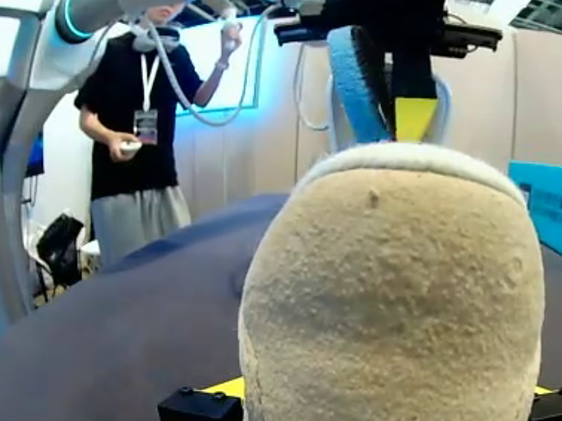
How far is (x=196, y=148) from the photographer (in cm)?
213.5

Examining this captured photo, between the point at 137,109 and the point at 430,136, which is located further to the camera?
the point at 137,109

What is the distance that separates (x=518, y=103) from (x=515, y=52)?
36.4 centimetres

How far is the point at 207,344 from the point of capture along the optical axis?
0.20 metres

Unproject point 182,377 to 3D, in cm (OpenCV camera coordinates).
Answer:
(-6.7, 9.5, 16.6)

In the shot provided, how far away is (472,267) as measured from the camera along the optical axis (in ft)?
0.15

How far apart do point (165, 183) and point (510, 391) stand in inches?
47.62

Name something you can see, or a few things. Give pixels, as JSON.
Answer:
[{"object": "insole", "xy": [354, 79]}]

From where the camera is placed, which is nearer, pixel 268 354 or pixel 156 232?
pixel 268 354

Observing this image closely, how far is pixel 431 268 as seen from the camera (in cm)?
4.9

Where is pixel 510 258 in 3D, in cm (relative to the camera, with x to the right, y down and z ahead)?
(4.2, 0.8, 4.6)

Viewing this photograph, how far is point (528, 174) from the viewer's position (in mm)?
464

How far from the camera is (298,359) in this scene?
0.181 ft

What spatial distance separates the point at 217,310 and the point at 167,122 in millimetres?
1008

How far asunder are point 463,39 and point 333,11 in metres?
0.08

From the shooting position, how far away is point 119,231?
102.2cm

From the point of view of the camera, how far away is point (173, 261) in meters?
0.38

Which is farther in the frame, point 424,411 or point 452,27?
point 452,27
